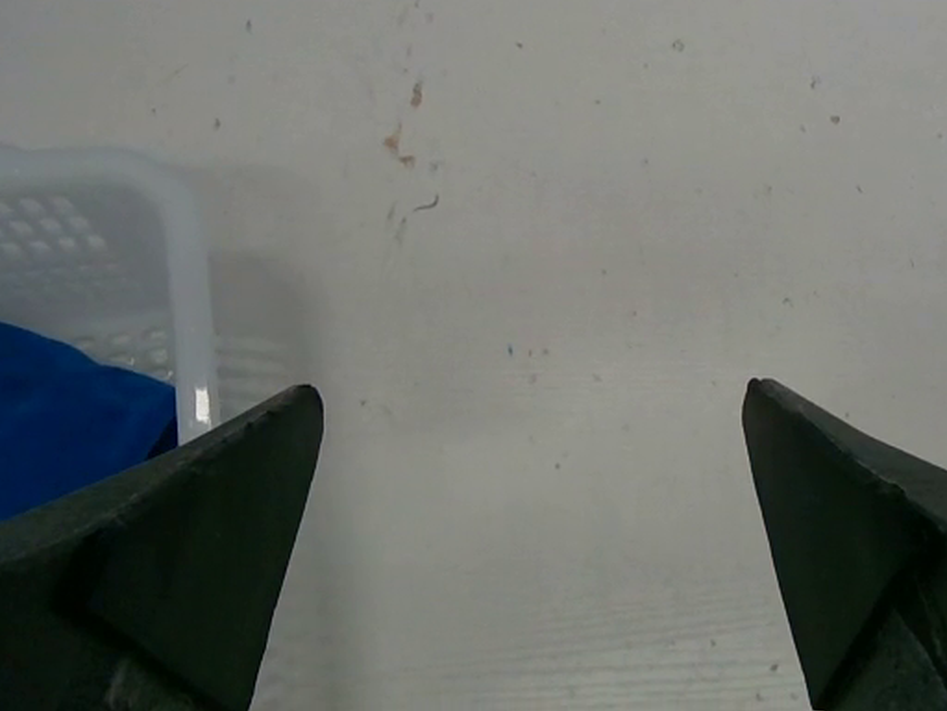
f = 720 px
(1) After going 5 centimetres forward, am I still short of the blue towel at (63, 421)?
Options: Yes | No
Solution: Yes
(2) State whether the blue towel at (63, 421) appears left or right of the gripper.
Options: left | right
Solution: left
